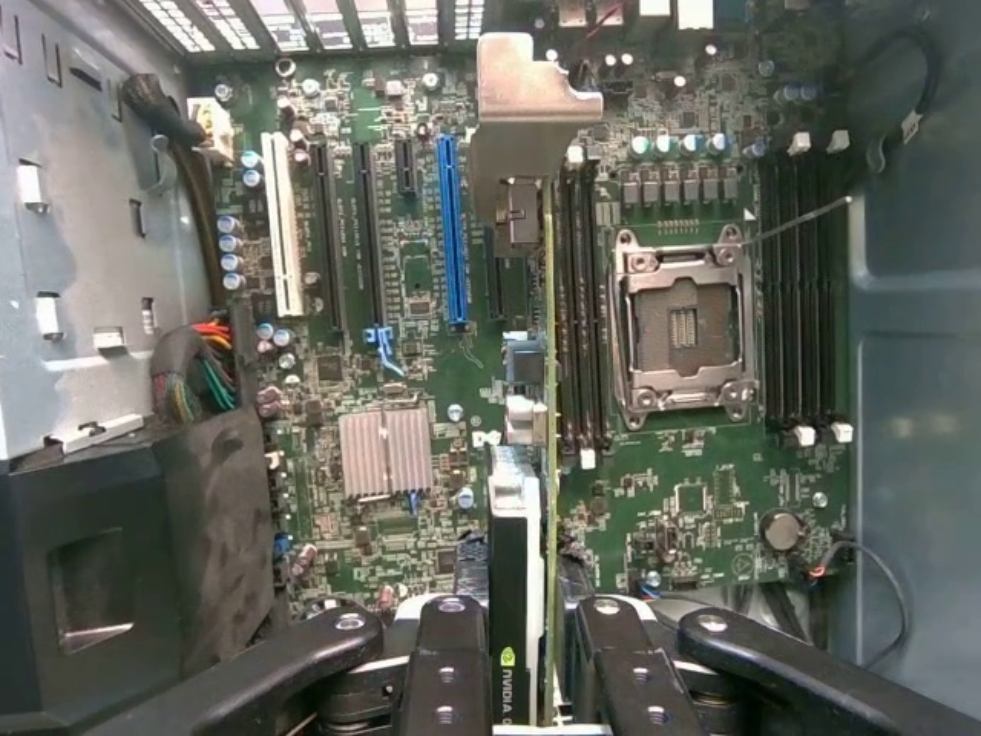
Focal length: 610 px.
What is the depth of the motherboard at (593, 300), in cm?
31.5
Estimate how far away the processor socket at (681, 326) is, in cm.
31.4
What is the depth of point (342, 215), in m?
0.30
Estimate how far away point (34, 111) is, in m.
0.18
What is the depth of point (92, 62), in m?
0.21
